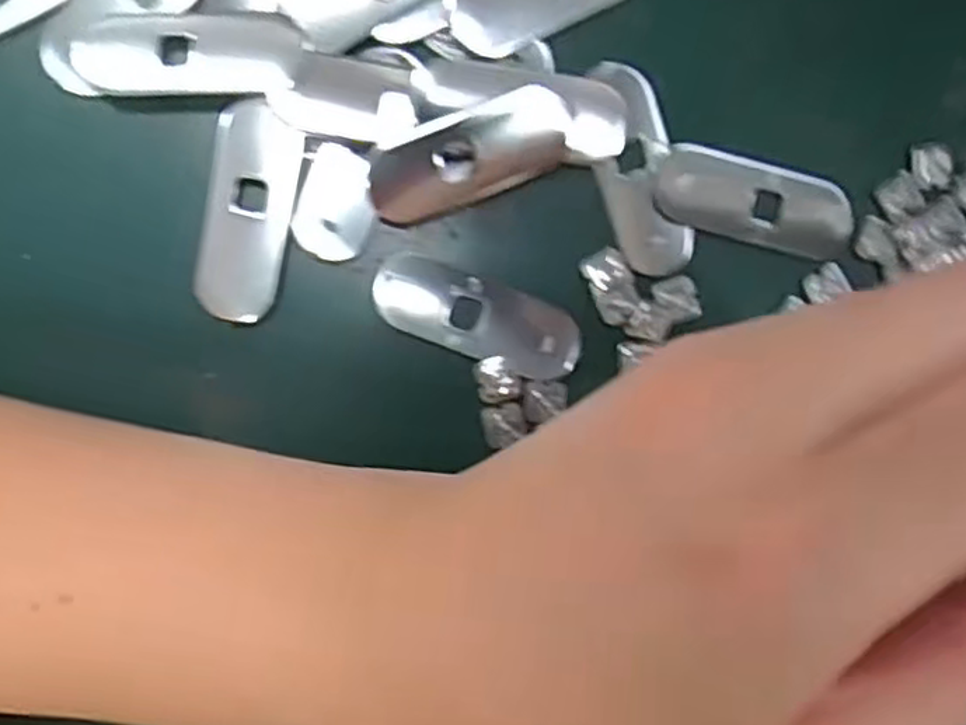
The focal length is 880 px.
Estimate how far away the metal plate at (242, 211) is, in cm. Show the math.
Opposite edges: (262, 100), (226, 321)
Physical span: about 5.2 cm
Span in pixels = sqrt((262 - 226)^2 + (321 - 100)^2) = 224 px
Distance = focal length * physical span / span in pixels = 880 * 5.2 / 224 = 20.4 cm
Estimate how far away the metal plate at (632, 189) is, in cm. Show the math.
Opposite edges: (604, 61), (663, 277)
Physical span: about 5.4 cm
Span in pixels = sqrt((663 - 604)^2 + (277 - 61)^2) = 224 px
Distance = focal length * physical span / span in pixels = 880 * 5.4 / 224 = 21.2 cm
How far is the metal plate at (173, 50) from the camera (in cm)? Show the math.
Opposite edges: (69, 56), (305, 52)
Physical span: about 5.4 cm
Span in pixels = sqrt((305 - 69)^2 + (56 - 52)^2) = 236 px
Distance = focal length * physical span / span in pixels = 880 * 5.4 / 236 = 20.1 cm
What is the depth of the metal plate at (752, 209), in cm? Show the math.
Opposite edges: (651, 173), (854, 228)
Physical span: about 5.1 cm
Span in pixels = sqrt((854 - 651)^2 + (228 - 173)^2) = 210 px
Distance = focal length * physical span / span in pixels = 880 * 5.1 / 210 = 21.4 cm
